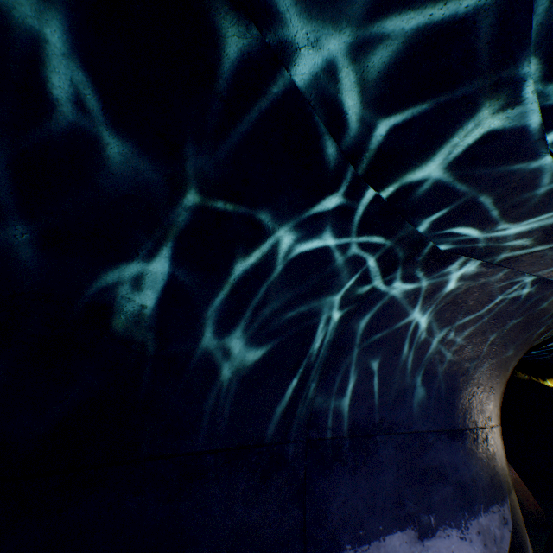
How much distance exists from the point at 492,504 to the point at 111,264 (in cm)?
530

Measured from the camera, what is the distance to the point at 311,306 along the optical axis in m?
2.52

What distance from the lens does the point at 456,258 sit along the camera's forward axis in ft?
8.93

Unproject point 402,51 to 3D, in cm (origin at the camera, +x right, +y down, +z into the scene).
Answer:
(48, -87, 106)

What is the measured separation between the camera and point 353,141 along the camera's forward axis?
1.42m

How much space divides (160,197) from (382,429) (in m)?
3.48

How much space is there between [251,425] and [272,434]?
0.93ft

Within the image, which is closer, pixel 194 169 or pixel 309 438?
pixel 194 169

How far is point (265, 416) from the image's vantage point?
2.54 metres

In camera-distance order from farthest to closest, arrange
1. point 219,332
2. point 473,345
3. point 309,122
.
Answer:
point 473,345, point 219,332, point 309,122

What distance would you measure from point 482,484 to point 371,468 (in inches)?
73.0

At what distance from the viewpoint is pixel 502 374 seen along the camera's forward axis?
4.38 meters

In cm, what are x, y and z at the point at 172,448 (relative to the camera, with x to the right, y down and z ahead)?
(-75, 124, 200)

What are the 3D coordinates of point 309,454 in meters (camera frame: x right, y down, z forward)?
(0.34, 1.84, 2.85)

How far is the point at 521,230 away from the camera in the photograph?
2164 millimetres

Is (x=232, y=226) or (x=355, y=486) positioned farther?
(x=355, y=486)

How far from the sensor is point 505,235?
87.7 inches

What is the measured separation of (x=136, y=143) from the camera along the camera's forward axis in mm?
1254

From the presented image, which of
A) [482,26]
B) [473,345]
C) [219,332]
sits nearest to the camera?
[482,26]

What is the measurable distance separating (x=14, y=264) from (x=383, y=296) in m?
2.83

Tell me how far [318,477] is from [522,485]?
6.40 meters

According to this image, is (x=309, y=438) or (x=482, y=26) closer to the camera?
(x=482, y=26)

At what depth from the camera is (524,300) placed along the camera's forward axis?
350 centimetres
